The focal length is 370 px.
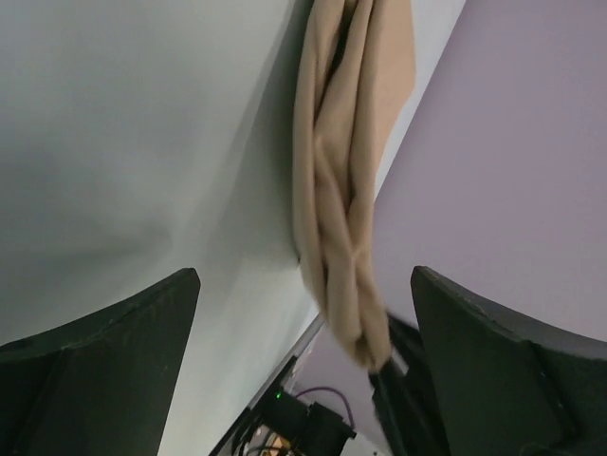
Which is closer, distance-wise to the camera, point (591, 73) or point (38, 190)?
point (38, 190)

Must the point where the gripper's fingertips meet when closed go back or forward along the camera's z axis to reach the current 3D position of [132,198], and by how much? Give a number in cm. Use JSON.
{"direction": "back", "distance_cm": 3.1}

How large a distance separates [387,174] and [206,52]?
0.66 metres

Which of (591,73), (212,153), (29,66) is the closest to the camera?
(29,66)

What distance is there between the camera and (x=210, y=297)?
0.21 m

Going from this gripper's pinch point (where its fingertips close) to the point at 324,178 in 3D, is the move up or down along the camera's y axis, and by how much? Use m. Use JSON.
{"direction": "up", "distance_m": 0.042}

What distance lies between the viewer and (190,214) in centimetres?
15.3

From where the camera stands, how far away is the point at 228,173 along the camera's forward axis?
165mm

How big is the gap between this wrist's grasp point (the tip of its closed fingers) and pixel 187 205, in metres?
0.05

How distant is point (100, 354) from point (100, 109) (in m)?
0.06

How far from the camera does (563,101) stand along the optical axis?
60.4 centimetres

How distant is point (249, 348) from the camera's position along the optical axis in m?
0.35

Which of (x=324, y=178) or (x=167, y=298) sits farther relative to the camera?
(x=324, y=178)

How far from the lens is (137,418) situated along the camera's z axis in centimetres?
9.6

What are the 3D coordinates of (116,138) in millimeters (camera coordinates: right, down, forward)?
(-53, -24, 102)

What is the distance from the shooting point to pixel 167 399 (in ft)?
0.39

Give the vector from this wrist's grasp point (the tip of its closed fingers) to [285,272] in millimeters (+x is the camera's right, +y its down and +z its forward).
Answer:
(-18, 25, 193)

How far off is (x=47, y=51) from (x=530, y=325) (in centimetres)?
12.2

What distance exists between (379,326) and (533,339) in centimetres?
12.8

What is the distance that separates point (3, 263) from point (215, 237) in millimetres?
99

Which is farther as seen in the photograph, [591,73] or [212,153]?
[591,73]

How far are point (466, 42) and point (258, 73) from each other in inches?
24.50

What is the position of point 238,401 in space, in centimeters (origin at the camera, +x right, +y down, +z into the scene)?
(-8.1, 20.7, 43.2)

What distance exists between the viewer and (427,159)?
70.8 cm

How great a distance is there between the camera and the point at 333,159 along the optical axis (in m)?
0.20

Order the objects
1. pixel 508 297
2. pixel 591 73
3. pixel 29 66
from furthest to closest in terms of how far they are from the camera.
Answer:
pixel 508 297 > pixel 591 73 > pixel 29 66

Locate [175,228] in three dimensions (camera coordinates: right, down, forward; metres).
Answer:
(-0.053, 0.001, 0.148)
